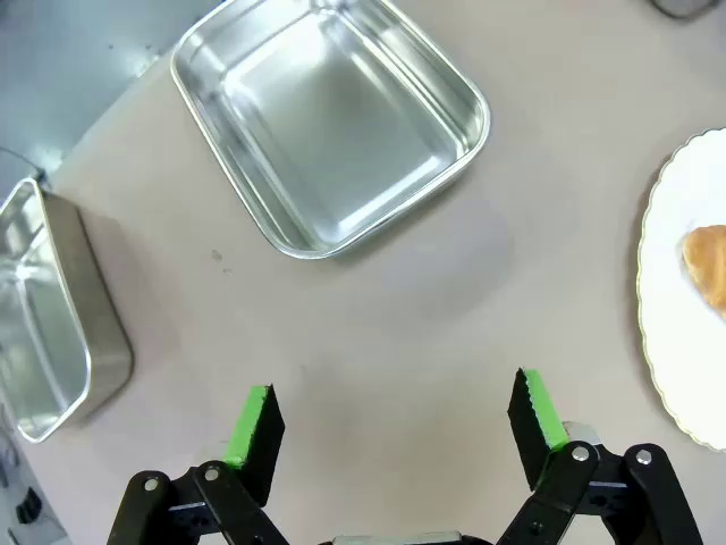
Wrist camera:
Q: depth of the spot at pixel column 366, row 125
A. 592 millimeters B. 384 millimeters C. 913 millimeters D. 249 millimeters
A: D.
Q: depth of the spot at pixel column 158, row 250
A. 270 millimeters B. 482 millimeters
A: A.
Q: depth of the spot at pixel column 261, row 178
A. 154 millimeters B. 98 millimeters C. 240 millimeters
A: C.
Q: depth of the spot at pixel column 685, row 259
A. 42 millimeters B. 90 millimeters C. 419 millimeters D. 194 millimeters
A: D.
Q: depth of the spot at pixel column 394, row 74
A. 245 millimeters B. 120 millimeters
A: A.
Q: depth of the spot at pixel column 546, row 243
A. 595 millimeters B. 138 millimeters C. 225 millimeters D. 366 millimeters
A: C.
